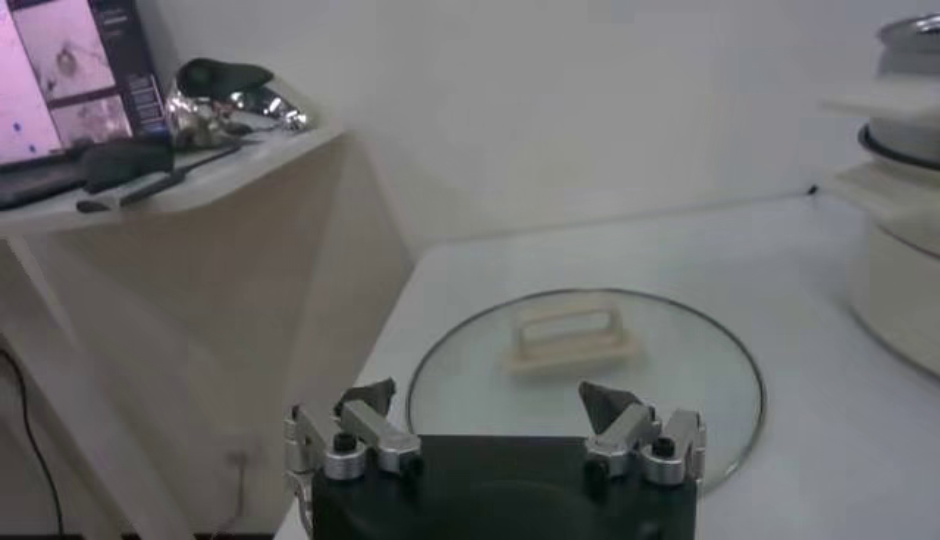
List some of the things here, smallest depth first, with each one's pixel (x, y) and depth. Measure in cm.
black plastic part: [865, 138]; 35.3 cm
glass pot lid: [517, 367]; 38.7 cm
black plastic part: [110, 165]; 44.4 cm
black plastic part: [200, 78]; 60.0 cm
silver metallic object: [193, 122]; 61.8 cm
computer monitor: [75, 74]; 64.9 cm

